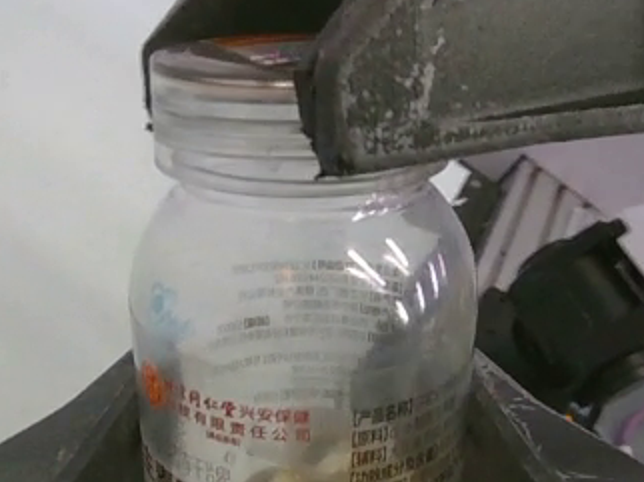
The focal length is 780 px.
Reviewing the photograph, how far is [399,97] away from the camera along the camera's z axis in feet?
0.27

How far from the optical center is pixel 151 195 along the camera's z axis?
1.687 feet

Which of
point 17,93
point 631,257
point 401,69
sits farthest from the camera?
point 17,93

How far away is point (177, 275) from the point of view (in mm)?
106

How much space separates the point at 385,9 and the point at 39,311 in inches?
15.02

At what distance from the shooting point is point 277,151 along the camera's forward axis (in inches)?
3.81

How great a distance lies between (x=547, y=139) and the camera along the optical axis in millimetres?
93

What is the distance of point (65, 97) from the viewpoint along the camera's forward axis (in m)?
0.54

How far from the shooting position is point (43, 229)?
457 millimetres

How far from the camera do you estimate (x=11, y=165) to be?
47.7 centimetres

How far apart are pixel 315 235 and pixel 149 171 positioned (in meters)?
0.44

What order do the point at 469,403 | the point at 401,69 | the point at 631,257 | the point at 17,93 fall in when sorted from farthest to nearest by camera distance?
the point at 17,93
the point at 631,257
the point at 469,403
the point at 401,69

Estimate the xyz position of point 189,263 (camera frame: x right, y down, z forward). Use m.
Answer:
(-0.018, 0.003, 0.105)

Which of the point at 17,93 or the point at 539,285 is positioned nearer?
the point at 539,285

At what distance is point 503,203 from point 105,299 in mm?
395

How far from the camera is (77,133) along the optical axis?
0.52m

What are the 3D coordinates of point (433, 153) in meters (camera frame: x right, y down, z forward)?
(0.012, -0.010, 0.086)

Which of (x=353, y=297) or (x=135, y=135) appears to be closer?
(x=353, y=297)

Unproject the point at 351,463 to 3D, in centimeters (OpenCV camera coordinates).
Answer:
(0.4, 3.0, 10.4)

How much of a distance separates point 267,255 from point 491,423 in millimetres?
40

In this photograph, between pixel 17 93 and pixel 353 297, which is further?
pixel 17 93

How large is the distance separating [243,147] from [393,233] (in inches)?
0.91

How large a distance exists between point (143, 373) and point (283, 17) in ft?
0.20
